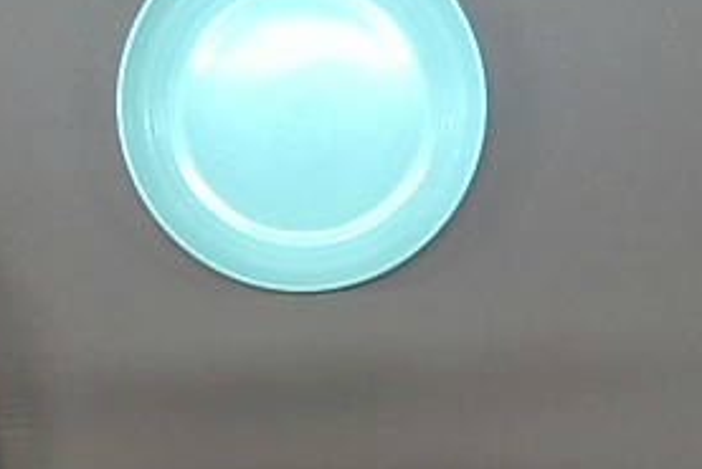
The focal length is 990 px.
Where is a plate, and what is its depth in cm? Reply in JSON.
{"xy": [300, 82], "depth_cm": 54.0}
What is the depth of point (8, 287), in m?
0.566
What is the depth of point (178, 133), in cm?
54.2
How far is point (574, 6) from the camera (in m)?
0.535
